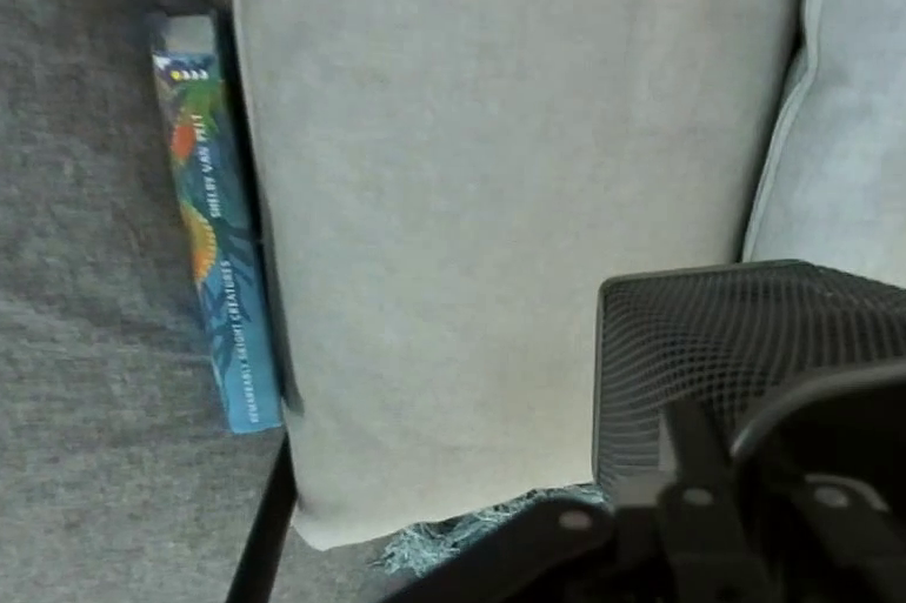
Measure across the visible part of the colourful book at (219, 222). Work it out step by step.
True span ~ 3.9 cm
Edge pixels: (186, 228), (254, 217)
Apparent span = sqrt((254 - 186)**2 + (228 - 217)**2) = 69 px
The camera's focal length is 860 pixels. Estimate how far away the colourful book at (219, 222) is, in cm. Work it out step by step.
Distance = focal length * true span / apparent span = 860 * 3.9 / 69 = 48.6 cm
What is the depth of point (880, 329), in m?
0.18
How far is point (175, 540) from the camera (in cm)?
81.8
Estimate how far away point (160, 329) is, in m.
0.67
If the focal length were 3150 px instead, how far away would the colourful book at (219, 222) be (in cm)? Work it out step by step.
Distance = focal length * true span / apparent span = 3150 * 3.9 / 69 = 178.0 cm
